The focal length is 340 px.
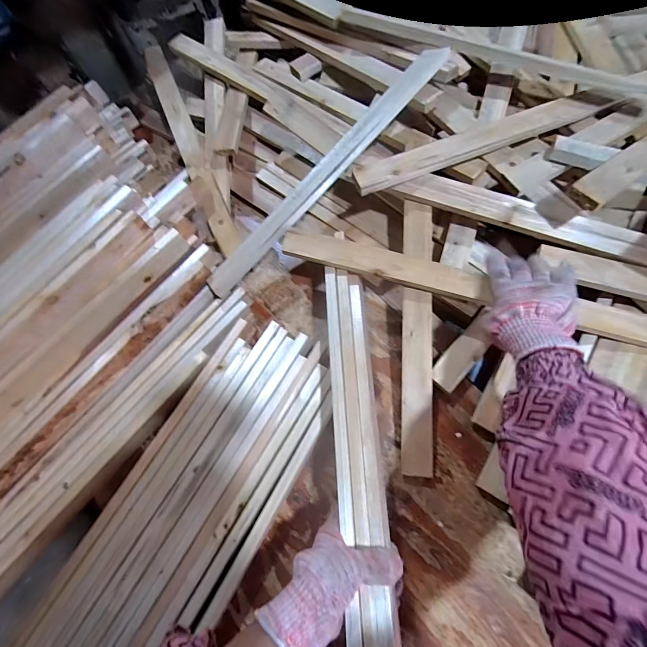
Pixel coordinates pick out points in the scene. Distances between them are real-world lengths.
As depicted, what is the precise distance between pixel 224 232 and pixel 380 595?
21.03 inches

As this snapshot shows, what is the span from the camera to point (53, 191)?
0.601 m

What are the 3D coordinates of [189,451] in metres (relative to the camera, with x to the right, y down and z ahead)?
(-0.180, 0.172, 0.460)

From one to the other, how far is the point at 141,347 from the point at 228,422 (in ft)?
0.574

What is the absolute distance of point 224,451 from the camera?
456 millimetres

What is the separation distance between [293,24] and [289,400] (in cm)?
69.4

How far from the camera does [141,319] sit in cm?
49.2

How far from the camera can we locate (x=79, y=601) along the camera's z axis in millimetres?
407

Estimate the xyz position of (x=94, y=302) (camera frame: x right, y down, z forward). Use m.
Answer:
(-0.312, -0.028, 0.467)

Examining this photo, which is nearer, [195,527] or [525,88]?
[195,527]

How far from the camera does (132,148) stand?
0.660 meters

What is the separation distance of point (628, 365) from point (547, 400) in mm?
239

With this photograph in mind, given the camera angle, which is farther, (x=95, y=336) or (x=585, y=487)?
(x=95, y=336)

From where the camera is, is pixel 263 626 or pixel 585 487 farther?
pixel 263 626

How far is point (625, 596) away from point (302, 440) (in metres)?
0.326

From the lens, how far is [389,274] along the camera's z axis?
0.480 meters

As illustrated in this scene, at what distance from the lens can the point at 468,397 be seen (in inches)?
19.30

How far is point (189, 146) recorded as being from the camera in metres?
0.622

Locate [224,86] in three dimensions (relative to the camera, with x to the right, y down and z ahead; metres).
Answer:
(-0.189, -0.457, 0.661)

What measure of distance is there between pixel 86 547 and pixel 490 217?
0.680 metres

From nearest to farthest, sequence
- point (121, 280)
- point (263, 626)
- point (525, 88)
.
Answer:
point (263, 626), point (121, 280), point (525, 88)

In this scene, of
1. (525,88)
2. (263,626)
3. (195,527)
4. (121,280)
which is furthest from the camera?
(525,88)

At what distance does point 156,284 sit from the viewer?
1.683ft
